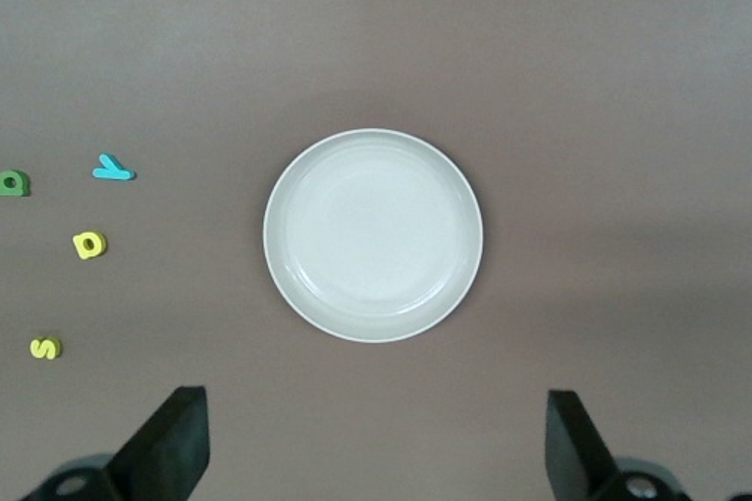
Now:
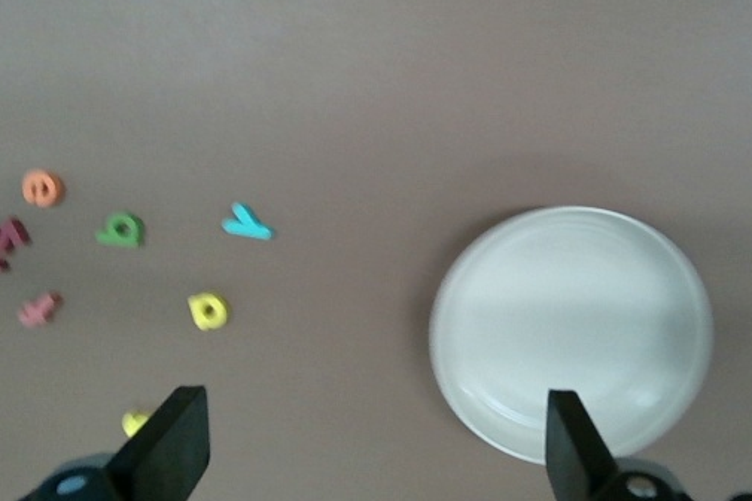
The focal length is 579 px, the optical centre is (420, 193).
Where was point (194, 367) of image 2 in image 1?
[82, 293]
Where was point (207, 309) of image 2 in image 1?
[87, 242]
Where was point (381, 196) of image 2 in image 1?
[216, 136]
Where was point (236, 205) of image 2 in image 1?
[101, 154]
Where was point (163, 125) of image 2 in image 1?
[34, 95]
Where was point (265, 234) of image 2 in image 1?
[128, 177]
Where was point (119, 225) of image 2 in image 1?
[8, 180]
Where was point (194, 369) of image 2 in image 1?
[82, 294]
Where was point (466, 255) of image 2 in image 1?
[280, 175]
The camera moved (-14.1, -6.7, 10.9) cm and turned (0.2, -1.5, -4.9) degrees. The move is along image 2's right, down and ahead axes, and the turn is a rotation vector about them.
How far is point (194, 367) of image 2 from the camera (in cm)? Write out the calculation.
Same point in image 1: (82, 293)
Lens distortion: small
Corrected for the turn = (82, 293) rotated by (-0.2, 1.5, 4.9) degrees = (95, 265)
Parallax in y = 265 − 367 = -102 px
Pixels from centre = 265 − 193 = 72 px
Depth = (focal length × move down − pixels from centre × move ahead) ÷ parallax = (579 × (-6.7) − 72 × 10.9) ÷ (-102) = (-3879.3 − 784.8) ÷ (-102) = -4664.1 ÷ (-102) = 45.7 cm
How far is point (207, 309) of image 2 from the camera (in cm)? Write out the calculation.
Same point in image 1: (87, 242)
Lens distortion: small
Corrected for the turn = (87, 242) rotated by (-0.2, 1.5, 4.9) degrees = (104, 216)
Parallax in x = 104 − 207 = -103 px
Pixels from centre = 104 − 420 = -316 px
Depth = (focal length × move right − pixels from centre × move ahead) ÷ parallax = (579 × (-14.1) − (-316) × 10.9) ÷ (-103) = (-8163.9 − (-3444.4)) ÷ (-103) = -4719.5 ÷ (-103) = 45.8 cm
